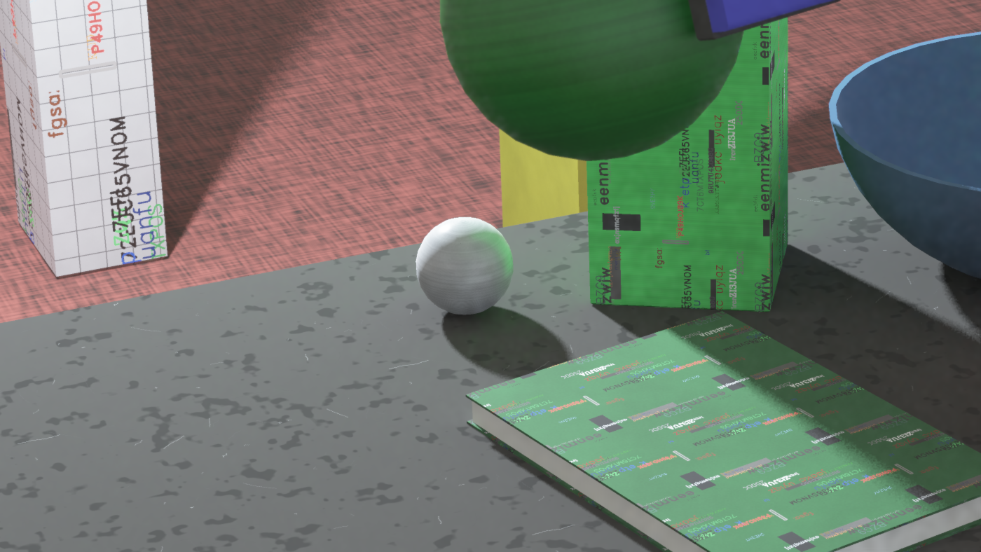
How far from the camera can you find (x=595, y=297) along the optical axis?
1.418m

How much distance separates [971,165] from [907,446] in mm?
263

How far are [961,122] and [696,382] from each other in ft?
0.810

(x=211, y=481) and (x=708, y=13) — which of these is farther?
(x=211, y=481)

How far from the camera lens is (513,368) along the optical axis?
1368 mm

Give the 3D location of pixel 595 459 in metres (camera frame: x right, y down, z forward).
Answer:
(0.038, 0.067, 1.267)

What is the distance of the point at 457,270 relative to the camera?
1392mm

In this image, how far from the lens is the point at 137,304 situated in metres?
1.437

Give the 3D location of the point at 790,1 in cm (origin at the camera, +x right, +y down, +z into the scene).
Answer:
(5.7, -5.2, 65.7)

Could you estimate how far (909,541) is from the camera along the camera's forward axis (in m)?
1.222

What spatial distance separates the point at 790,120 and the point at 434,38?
0.454 m

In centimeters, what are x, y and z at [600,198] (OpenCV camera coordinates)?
(4.5, -3.1, 139.9)

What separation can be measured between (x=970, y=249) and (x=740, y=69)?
11.8 centimetres

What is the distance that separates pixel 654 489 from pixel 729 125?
7.60 inches

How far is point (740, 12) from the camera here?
0.652m

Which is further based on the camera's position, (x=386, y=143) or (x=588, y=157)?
(x=386, y=143)

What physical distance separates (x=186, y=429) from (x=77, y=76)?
1.819 meters

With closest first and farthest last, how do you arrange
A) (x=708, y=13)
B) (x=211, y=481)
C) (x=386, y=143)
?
(x=708, y=13), (x=211, y=481), (x=386, y=143)

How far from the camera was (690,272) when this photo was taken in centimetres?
140.6

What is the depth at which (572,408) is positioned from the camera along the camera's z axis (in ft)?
4.287

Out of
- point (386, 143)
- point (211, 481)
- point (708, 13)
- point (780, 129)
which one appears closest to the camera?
point (708, 13)

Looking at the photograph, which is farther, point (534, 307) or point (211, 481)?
point (534, 307)

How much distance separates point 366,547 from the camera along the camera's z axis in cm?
123.8
